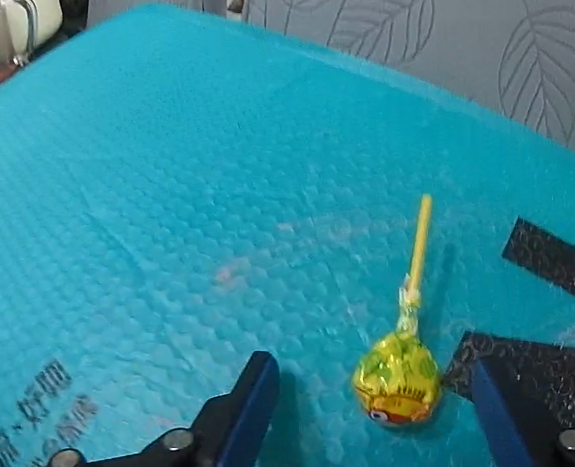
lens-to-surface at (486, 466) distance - 10.1 centimetres
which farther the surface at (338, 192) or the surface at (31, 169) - The surface at (31, 169)
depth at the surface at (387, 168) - 17.9 centimetres
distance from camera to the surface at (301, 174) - 18.0 centimetres
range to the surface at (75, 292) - 15.4 centimetres
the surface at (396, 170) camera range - 17.7 centimetres
